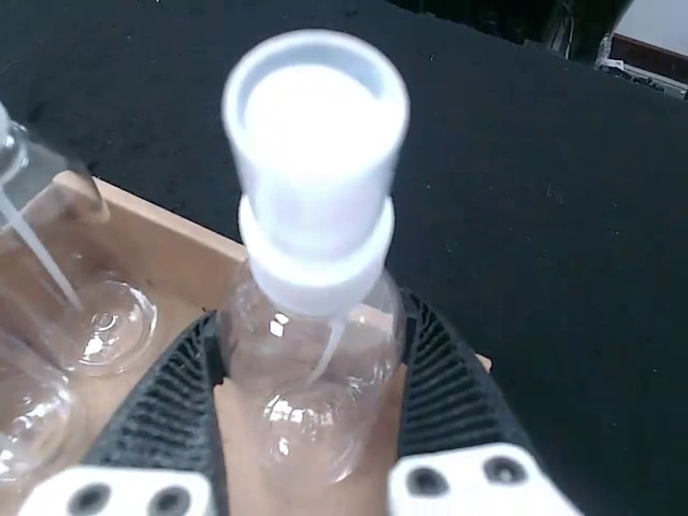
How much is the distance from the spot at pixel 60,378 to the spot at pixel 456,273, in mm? About 162 mm
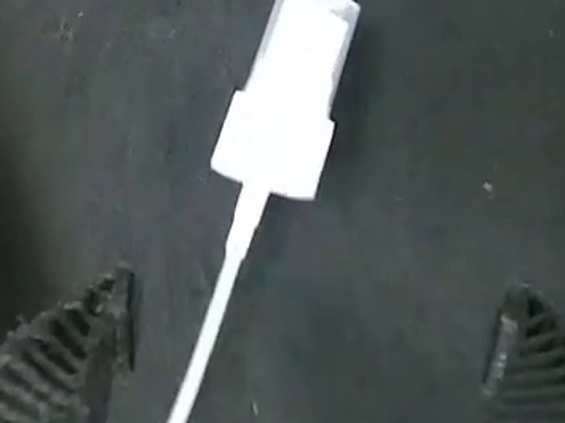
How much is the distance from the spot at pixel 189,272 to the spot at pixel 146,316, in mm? About 16 mm
